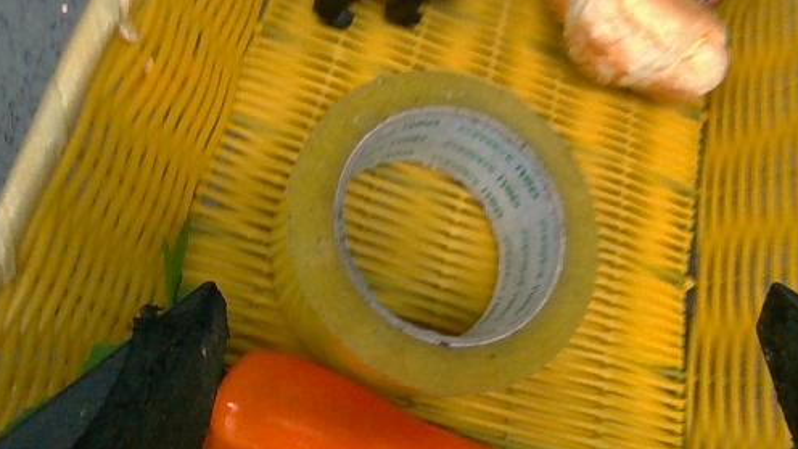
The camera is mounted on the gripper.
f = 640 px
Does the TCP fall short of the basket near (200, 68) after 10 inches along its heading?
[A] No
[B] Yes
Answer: [A]
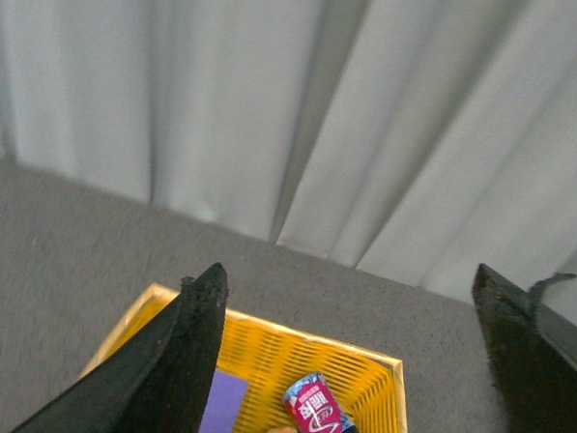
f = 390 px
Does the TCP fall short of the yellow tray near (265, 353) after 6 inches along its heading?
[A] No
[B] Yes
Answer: [B]
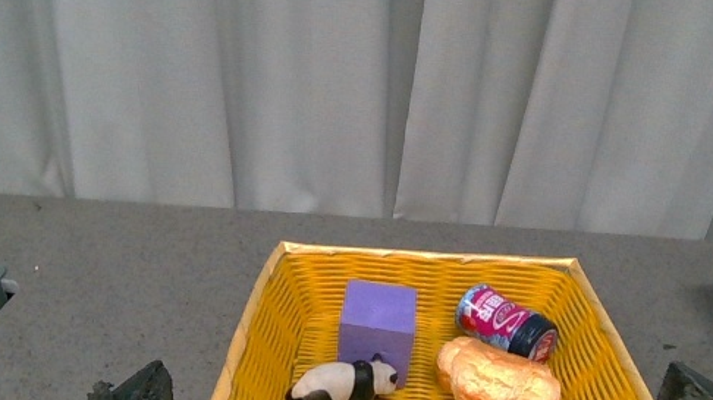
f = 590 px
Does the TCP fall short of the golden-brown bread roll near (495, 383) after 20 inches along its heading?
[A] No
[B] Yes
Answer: [A]
